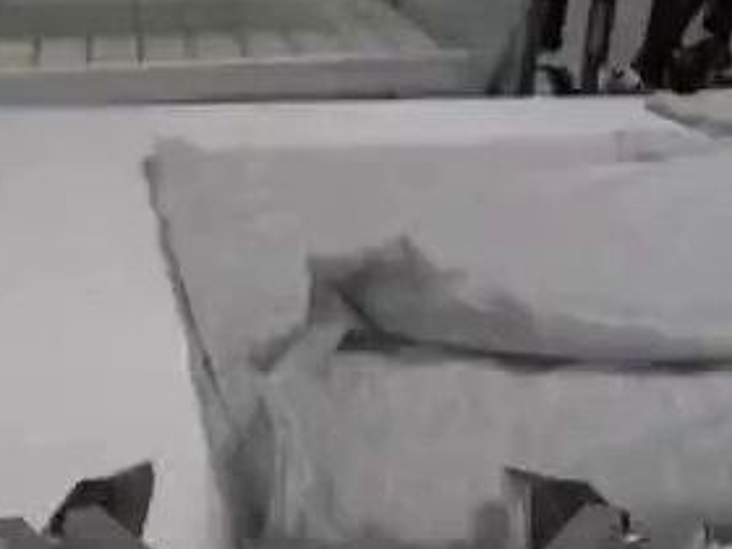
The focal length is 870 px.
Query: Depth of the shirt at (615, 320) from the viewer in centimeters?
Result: 33.3
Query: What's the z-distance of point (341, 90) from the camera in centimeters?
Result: 95.5
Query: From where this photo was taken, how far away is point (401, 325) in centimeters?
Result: 32.2
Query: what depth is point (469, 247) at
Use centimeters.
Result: 40.3
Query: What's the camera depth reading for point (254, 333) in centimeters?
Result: 32.3
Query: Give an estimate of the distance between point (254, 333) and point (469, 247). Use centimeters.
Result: 12.4
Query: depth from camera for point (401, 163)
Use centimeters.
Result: 50.2
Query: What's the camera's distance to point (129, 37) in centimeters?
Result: 101.1
